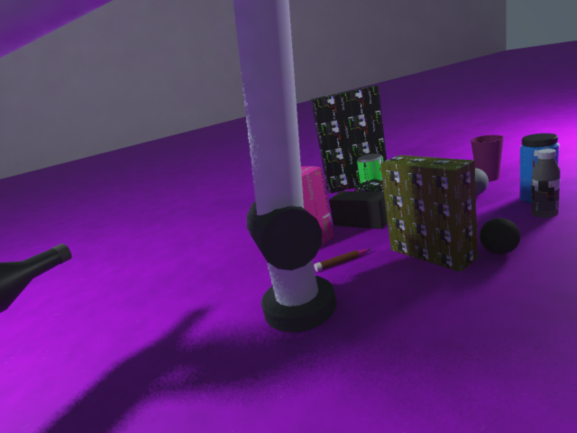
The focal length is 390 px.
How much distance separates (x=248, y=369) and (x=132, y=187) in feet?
5.322

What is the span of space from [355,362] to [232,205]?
0.885 metres

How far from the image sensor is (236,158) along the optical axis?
6.945 ft

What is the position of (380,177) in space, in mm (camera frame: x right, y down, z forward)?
(269, -114, 1130)

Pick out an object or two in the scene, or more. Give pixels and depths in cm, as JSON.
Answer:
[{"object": "box", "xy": [432, 208], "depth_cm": 69.5}, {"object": "ball", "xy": [499, 235], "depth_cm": 69.1}, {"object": "bottle", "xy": [545, 185], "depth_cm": 79.3}]

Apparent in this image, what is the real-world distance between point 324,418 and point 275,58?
46.4 cm

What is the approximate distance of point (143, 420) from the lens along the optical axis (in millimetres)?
527

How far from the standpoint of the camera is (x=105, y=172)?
8.456 feet

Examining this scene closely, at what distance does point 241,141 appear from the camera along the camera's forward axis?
8.694 feet

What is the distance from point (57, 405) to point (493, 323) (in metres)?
0.664

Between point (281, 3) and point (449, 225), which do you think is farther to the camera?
point (449, 225)

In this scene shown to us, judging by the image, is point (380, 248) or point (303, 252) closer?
point (303, 252)

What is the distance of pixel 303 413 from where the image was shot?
485mm

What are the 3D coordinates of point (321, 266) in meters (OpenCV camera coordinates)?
(0.068, 0.103, 0.797)

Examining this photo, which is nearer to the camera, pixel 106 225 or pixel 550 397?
pixel 550 397

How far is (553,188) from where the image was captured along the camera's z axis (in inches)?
31.20

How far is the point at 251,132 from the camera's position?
0.561 m

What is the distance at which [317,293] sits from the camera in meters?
0.664
